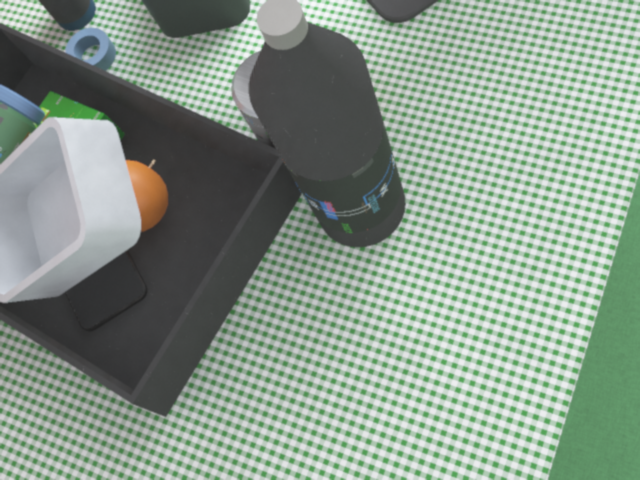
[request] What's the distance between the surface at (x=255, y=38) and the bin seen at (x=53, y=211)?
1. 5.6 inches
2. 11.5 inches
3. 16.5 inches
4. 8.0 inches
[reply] 2. 11.5 inches
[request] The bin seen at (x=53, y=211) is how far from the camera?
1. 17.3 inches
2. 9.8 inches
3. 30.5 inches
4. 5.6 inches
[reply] 3. 30.5 inches
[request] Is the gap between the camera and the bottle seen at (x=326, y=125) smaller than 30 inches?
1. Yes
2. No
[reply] 1. Yes
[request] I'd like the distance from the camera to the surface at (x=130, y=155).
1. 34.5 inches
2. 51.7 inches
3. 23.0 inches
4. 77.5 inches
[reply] 1. 34.5 inches
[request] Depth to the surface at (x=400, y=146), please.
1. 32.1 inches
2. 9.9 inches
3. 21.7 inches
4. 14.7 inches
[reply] 1. 32.1 inches
